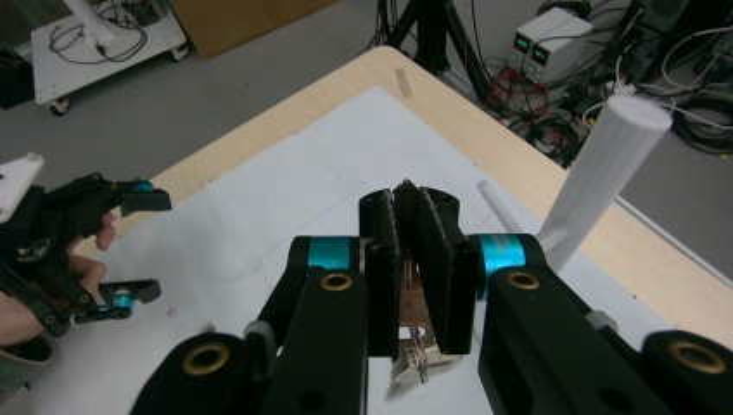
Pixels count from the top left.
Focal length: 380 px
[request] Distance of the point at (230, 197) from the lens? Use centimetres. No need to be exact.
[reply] 46 centimetres
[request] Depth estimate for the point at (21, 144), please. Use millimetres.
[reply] 1606 millimetres
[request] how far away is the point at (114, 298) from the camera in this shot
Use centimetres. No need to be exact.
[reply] 29 centimetres
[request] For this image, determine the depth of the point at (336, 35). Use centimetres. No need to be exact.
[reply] 172 centimetres
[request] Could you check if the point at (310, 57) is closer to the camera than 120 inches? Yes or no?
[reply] yes
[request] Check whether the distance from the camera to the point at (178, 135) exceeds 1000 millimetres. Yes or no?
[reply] yes
